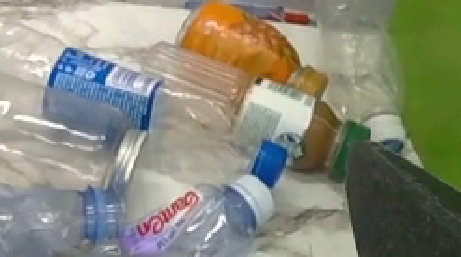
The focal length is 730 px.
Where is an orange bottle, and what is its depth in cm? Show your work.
Location: (223, 32)
Opposite edges: (188, 18), (319, 71)
Apparent size = sqrt((319 - 188)^2 + (71 - 18)^2) = 141 px
Real size: about 11.1 cm
Depth = focal length * real size / apparent size = 730 * 11.1 / 141 = 57.5 cm
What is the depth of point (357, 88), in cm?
61.5
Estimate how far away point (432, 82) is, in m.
0.556
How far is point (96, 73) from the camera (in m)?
0.500
